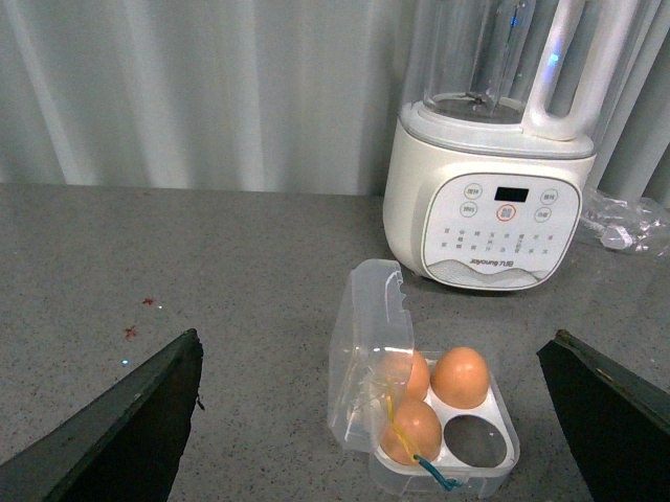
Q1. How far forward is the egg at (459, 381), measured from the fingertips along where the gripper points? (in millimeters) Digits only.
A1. 146

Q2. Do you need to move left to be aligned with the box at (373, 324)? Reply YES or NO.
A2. NO

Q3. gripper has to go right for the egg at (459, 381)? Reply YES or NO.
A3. YES

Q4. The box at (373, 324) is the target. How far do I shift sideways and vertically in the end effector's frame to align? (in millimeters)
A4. 12 to the right, 75 down

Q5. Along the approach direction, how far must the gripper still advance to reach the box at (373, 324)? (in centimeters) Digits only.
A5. 10

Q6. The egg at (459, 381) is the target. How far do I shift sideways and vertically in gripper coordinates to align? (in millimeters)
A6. 84 to the right, 166 down

